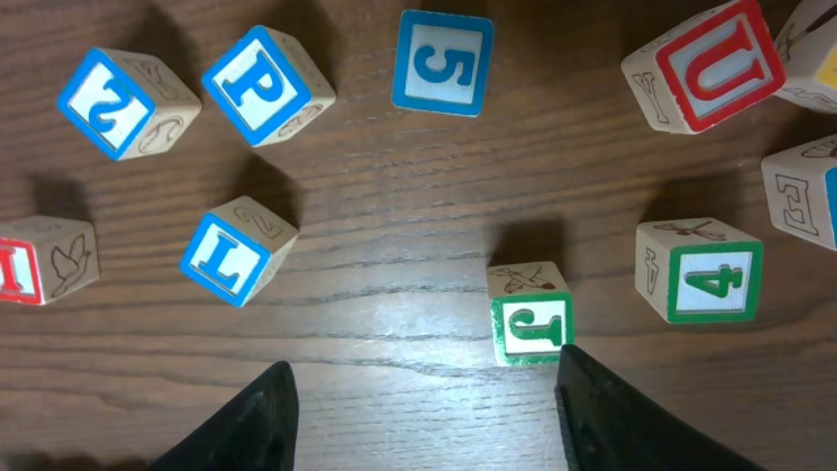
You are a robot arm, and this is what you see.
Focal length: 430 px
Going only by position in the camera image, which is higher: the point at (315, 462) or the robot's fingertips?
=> the robot's fingertips
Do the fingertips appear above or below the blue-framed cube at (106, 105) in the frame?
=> below
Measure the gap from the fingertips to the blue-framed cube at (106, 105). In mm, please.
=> 149 millimetres
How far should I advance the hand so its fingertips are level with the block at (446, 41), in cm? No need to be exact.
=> 8 centimetres
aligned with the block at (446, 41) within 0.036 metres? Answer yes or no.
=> no
